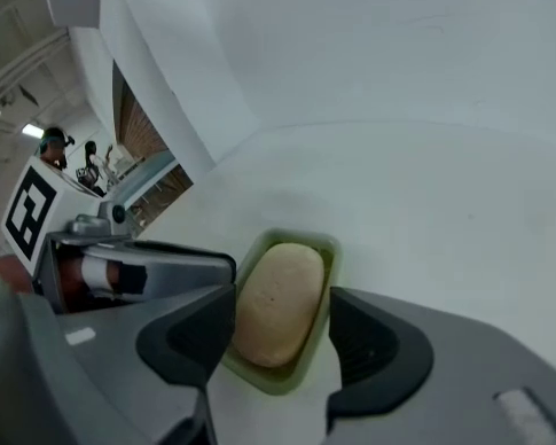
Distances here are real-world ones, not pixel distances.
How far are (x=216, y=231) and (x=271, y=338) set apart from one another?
208mm

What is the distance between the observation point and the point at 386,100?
24.7 cm

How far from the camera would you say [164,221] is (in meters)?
0.340

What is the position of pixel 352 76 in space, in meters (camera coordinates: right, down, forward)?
(0.144, -0.278, 0.248)

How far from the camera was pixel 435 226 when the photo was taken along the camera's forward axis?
0.139 meters

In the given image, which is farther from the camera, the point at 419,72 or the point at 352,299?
the point at 419,72

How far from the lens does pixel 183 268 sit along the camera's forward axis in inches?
4.08

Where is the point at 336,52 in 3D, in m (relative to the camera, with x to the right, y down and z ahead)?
(0.109, -0.317, 0.225)

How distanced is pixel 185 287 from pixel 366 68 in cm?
40.9

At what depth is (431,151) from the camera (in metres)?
0.190

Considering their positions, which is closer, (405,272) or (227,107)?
(405,272)

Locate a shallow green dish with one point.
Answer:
[284,380]

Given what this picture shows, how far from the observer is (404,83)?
20.4cm

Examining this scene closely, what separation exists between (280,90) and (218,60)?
202mm

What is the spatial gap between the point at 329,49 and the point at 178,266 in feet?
1.339

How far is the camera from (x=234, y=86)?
15.86 inches

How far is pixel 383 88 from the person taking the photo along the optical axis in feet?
0.769

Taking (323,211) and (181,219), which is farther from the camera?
(181,219)
